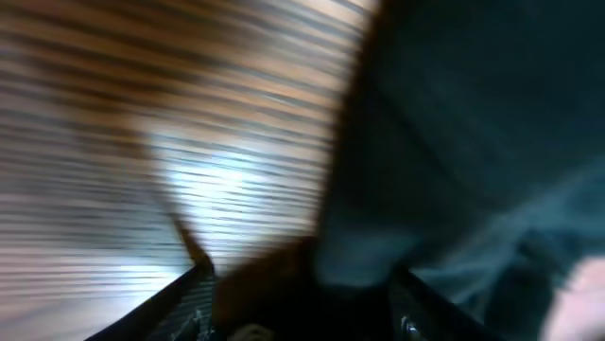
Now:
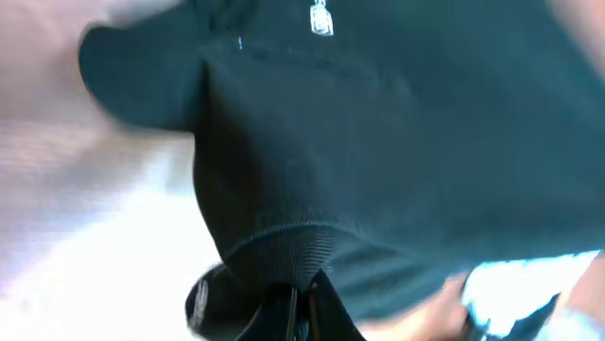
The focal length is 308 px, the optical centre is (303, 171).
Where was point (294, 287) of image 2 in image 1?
on the gripper
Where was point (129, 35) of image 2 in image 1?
out of view
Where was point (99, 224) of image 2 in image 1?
out of view
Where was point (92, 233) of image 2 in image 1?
out of view
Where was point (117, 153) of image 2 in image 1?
out of view
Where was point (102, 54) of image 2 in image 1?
out of view
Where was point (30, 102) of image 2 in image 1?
out of view
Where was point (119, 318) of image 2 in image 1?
out of view
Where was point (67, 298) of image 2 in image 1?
out of view
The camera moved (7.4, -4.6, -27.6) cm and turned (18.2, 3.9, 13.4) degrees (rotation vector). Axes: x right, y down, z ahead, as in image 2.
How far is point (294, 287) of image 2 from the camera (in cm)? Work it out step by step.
In image 1: it moves with the camera, so can't triangulate
Depth by eye ~ 7.7 cm
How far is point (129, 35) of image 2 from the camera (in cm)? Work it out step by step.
In image 1: out of view, so can't triangulate
Depth by eye ~ 24.8 cm
